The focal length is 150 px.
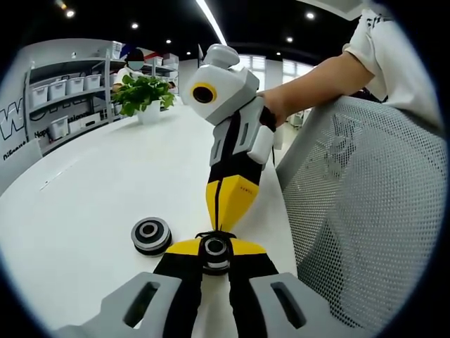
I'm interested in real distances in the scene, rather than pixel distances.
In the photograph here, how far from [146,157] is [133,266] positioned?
0.895ft

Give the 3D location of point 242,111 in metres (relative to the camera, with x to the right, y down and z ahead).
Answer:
(0.024, -0.067, 0.157)

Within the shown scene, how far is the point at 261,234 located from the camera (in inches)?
6.03

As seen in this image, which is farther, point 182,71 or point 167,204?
point 182,71

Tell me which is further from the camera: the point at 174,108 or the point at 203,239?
the point at 174,108

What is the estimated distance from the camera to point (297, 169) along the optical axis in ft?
0.812

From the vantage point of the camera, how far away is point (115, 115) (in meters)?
1.922

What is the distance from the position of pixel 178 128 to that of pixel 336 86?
55.7 centimetres

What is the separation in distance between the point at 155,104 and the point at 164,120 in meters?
0.113

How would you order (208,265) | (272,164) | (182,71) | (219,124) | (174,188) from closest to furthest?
(208,265) < (219,124) < (174,188) < (272,164) < (182,71)

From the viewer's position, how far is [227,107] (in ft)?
0.512

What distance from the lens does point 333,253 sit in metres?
0.113

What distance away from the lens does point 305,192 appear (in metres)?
0.208

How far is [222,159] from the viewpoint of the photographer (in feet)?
0.503

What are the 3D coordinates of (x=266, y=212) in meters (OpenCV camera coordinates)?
(0.059, 0.053, 0.185)

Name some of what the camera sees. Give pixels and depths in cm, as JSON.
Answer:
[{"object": "potted plant", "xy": [140, 96], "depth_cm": 62.3}, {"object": "small metal wheel", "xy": [215, 251], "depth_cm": 11.5}]

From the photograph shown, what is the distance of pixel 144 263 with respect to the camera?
4.40 inches

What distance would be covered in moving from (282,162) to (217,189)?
0.206m
